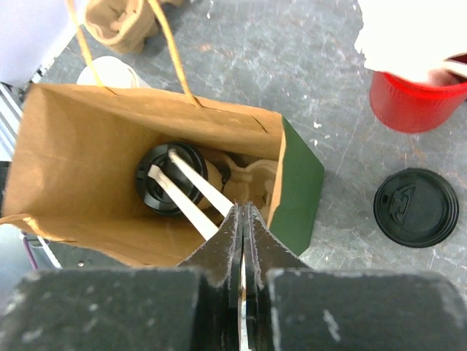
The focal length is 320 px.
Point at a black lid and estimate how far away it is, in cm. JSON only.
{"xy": [415, 200], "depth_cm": 37.7}
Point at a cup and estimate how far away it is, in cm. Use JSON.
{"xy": [413, 106], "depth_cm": 31.5}
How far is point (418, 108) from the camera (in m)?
0.317
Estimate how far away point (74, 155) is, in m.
0.291
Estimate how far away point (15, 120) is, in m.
0.646
